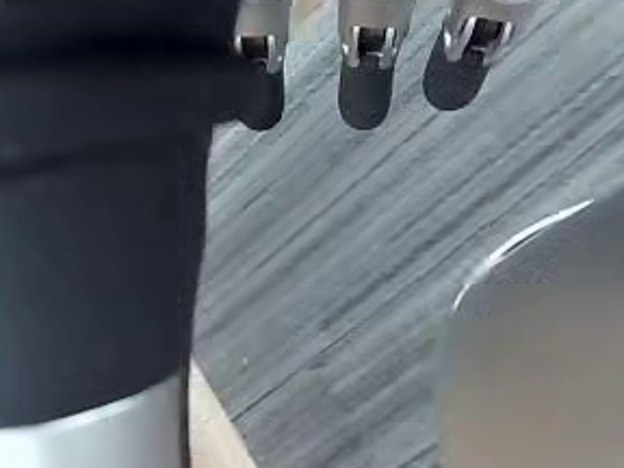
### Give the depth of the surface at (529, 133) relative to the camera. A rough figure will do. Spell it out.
Six hundred one millimetres

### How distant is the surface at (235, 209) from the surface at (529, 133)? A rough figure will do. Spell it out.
Three hundred five millimetres

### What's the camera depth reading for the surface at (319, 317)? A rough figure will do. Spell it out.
Six hundred sixty millimetres

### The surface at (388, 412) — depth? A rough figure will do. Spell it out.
Six hundred twenty-three millimetres

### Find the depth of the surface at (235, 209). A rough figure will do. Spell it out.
Seven hundred nine millimetres

